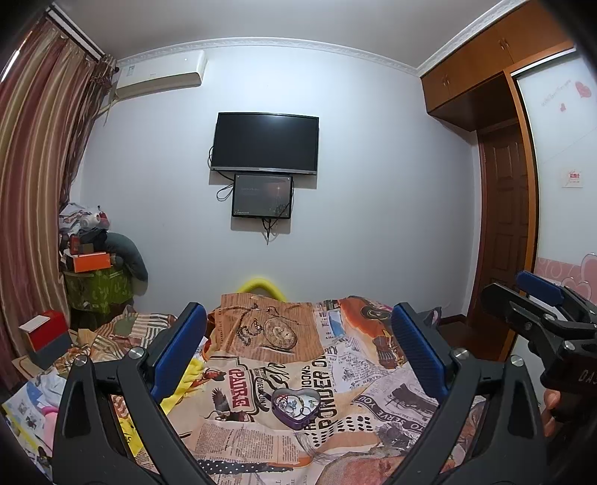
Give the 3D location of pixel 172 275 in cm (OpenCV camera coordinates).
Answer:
(-95.2, 26.1, 152.5)

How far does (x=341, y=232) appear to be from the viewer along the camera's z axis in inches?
65.91

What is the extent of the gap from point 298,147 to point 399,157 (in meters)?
0.863

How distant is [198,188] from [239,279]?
723 millimetres

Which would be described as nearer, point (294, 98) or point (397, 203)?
point (294, 98)

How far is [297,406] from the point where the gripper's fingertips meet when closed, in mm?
387

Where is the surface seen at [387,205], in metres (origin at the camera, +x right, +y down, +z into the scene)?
(0.703, -0.278, 1.708)

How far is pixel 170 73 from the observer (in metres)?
1.230

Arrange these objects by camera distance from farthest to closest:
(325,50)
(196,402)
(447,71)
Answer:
(325,50)
(447,71)
(196,402)

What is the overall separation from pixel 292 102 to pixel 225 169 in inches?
28.88

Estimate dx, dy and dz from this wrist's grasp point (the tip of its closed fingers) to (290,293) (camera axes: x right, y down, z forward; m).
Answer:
(-0.061, 0.357, 1.534)

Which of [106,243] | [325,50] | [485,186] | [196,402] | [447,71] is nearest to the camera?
[196,402]

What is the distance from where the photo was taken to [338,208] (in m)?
1.655

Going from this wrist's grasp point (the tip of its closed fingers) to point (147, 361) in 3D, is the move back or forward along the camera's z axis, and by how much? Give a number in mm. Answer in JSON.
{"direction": "back", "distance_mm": 64}

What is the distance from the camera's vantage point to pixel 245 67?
144.6cm

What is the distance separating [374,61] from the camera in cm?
158.3

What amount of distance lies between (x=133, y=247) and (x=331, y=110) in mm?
1802

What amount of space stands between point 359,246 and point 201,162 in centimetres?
133.3

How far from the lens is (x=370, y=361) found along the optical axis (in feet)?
1.867

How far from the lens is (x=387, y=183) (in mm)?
1694

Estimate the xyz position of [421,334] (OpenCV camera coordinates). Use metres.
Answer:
(0.050, 0.038, 0.078)

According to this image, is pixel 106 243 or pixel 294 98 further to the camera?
pixel 294 98

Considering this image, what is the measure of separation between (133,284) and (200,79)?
5.674 ft

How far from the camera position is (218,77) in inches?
56.17

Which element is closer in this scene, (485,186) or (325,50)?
(325,50)

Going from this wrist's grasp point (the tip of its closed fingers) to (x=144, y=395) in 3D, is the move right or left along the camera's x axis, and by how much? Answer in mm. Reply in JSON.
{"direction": "left", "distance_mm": 50}

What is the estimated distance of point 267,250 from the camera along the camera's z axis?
63.51 inches
